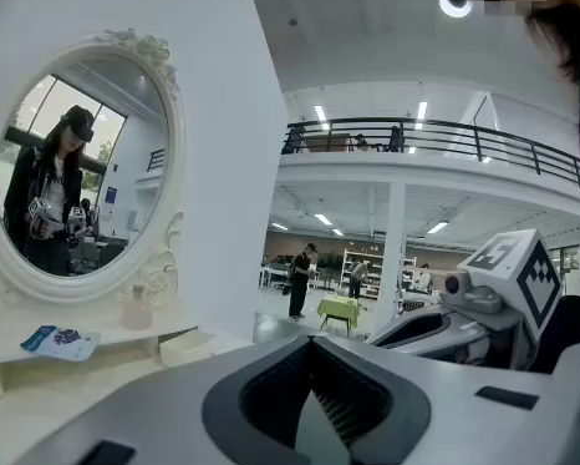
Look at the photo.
**Question:** I need to know if the point at <169, 223> is closer than 1 metre to the camera. (Y/N)
**Answer:** Y

**Question:** how far the point at <274, 321> from the point at <169, 223>
**Answer:** 3.14 metres

**Question:** When you look at this photo, can you tell me which of the two, the point at <242, 291> or the point at <319, 79>, is positioned farther away from the camera that took it?
**Answer:** the point at <319, 79>

**Question:** How far is the point at <290, 162> from me, looking through this camera?
**Answer:** 3.20 metres

**Question:** Give an estimate of the distance between the point at <242, 291> and the point at <304, 316>.
**Answer:** 3.11 metres

